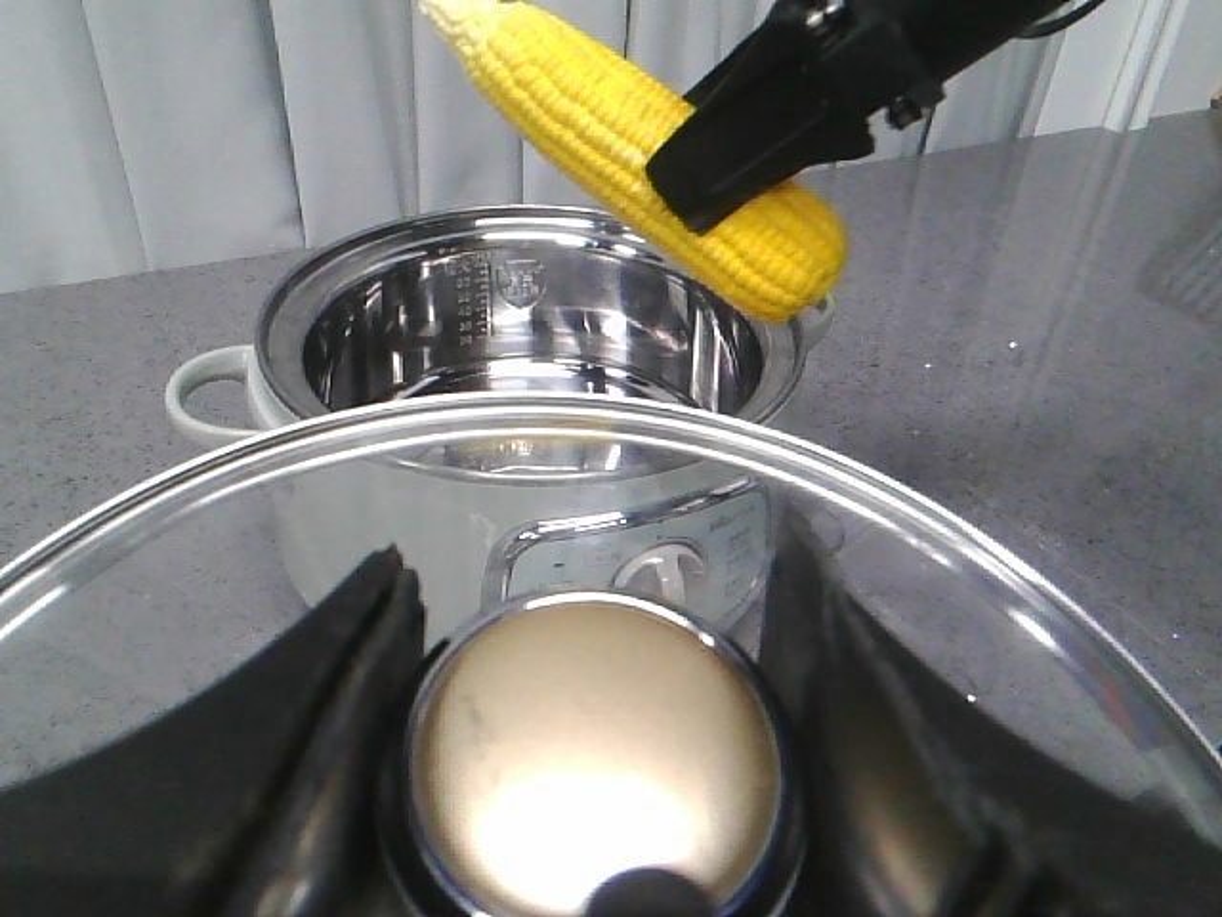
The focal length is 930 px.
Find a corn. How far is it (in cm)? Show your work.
Position in the image: (583, 104)
Endpoints: (590, 192), (667, 87)
Size in pixels = sqrt((667 - 590)**2 + (192 - 87)**2) = 130 px
True size ~ 4.4 cm
Distance = focal length * true size / size in pixels = 930 * 4.4 / 130 = 31.5 cm
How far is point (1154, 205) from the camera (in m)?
0.936
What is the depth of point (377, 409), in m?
0.194
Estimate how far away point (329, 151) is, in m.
0.717
